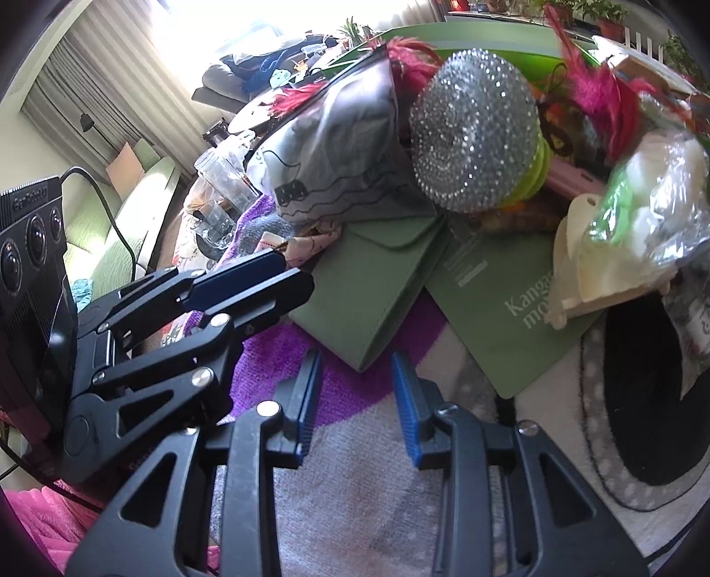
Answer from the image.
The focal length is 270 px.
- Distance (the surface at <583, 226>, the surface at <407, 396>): 9 cm
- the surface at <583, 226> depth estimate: 7 cm
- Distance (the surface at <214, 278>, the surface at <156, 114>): 245 cm
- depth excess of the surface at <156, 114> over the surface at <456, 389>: 130 cm
